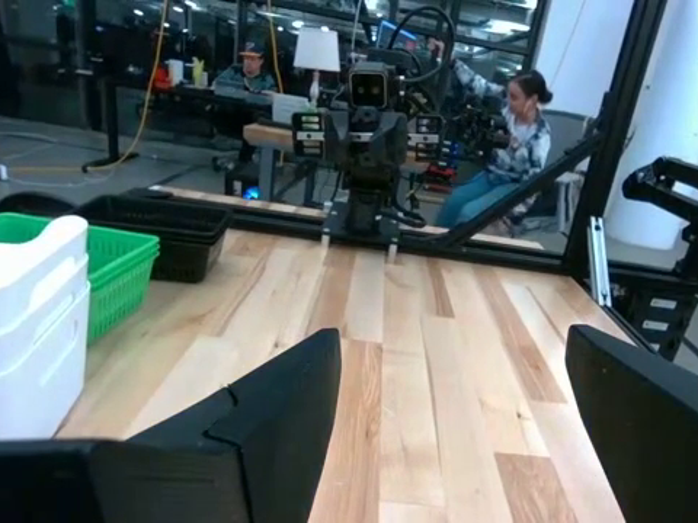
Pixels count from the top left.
**Tell me how much farther the gripper must advance to line up with the white basket at <13, 406>. I need it in inches.**
4.8

**Which way, and how far, should the hand shift sideways to be centered on the white basket at <13, 406>? I need it in inches. Positive means left.**
9.1

